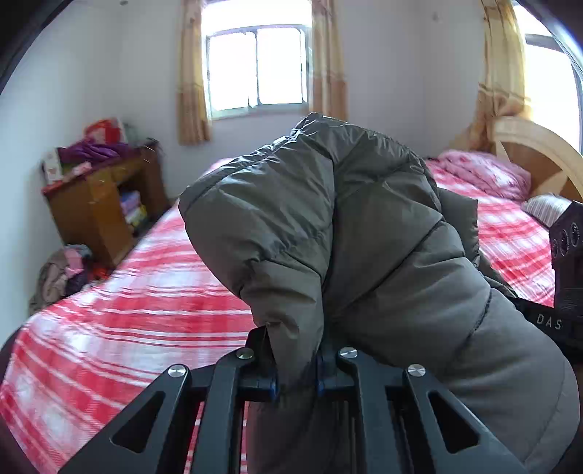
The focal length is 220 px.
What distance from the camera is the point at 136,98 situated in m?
1.45

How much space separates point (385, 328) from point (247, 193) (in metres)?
0.11

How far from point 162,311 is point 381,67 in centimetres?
256.1

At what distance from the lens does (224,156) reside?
1.97 metres

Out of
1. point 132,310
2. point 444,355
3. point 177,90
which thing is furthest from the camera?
point 177,90

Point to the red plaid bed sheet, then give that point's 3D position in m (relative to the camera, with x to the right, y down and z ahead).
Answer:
[128, 292], at (-0.313, 0.077, 0.333)

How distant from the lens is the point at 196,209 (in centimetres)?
9.3

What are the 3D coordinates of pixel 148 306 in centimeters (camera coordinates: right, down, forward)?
(-24.0, 9.1, 30.6)

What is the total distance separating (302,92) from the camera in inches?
70.60

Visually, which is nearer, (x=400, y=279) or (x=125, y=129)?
(x=400, y=279)

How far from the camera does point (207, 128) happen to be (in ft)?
5.69

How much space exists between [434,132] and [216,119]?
222.3 cm

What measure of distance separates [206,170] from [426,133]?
240.7 cm

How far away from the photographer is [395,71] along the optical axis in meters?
1.57

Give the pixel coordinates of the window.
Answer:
(257, 68)

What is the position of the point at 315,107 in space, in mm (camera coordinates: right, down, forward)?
(201, -1324, 1754)

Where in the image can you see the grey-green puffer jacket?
(364,237)

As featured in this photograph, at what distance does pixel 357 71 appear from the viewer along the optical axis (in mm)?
1591

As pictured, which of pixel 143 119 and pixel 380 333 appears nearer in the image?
pixel 380 333

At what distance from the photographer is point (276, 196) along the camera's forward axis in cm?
10.2
